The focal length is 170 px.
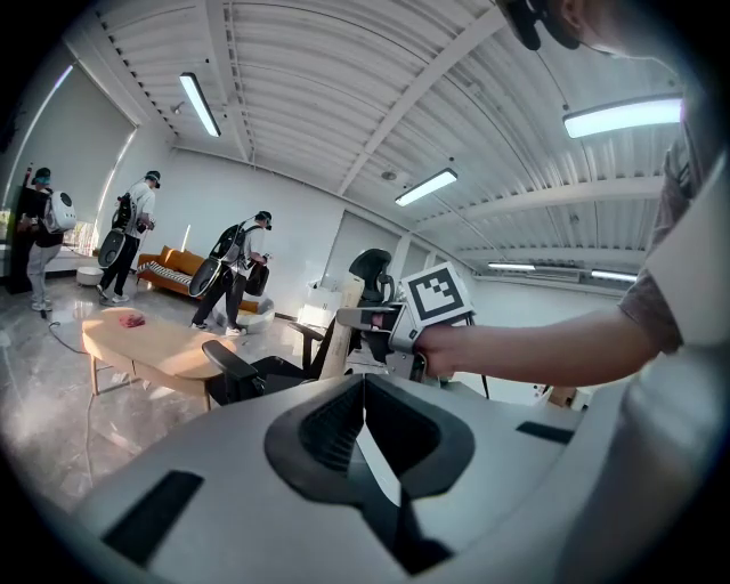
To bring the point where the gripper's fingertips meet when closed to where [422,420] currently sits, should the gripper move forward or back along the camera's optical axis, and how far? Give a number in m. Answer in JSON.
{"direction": "back", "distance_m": 0.046}

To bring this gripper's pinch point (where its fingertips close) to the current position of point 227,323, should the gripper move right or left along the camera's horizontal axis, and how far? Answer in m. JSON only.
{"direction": "left", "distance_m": 1.764}

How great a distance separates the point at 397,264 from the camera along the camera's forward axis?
13.420 ft

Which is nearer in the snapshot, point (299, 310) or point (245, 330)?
point (245, 330)

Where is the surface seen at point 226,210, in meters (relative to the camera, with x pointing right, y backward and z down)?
(-2.587, -2.525, -1.518)

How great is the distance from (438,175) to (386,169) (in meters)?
0.949

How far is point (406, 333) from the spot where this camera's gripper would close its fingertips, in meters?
0.095

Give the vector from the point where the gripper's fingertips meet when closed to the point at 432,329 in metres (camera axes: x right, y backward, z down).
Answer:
(0.071, -0.081, -0.009)

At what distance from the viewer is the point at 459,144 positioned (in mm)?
1423

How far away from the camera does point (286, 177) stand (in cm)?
285.0

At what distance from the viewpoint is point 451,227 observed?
3.381m

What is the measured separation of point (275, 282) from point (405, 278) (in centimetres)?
340.7

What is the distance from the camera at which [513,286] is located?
400.9cm

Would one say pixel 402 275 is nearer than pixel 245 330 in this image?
No

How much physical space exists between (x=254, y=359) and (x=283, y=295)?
1.764 m

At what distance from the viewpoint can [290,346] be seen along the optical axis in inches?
89.23

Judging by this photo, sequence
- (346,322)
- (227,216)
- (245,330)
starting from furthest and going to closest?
(227,216), (245,330), (346,322)

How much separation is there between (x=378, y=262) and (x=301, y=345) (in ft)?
7.432

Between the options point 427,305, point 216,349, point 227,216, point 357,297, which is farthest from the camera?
point 227,216

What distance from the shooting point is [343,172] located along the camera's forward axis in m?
2.654

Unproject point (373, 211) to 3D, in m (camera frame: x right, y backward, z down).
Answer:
(0.180, -3.469, -1.709)

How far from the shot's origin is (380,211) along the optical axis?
349.9 cm

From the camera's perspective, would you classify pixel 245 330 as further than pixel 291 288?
No

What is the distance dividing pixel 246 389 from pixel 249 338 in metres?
1.810

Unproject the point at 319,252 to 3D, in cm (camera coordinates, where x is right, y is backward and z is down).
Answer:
(-91.1, -336.4, -78.7)

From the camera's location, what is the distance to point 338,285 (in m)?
3.669

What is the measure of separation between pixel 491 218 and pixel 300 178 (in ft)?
11.707
